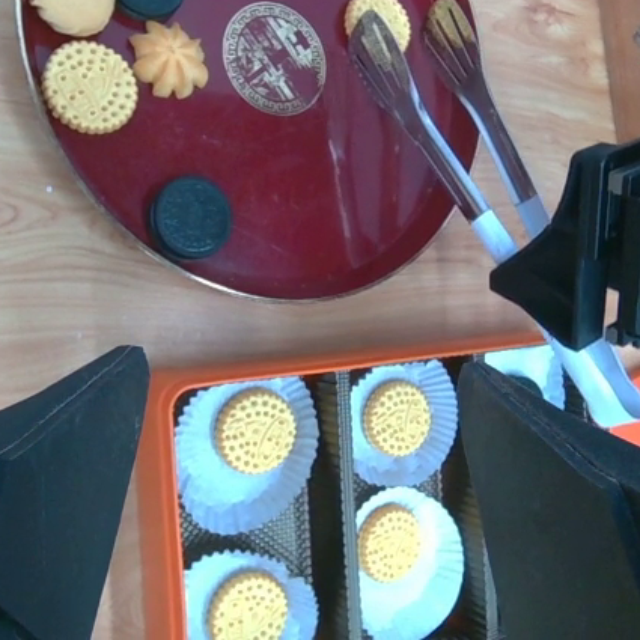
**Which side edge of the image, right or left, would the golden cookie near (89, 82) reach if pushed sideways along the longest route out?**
Right

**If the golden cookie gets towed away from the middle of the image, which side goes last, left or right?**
Right

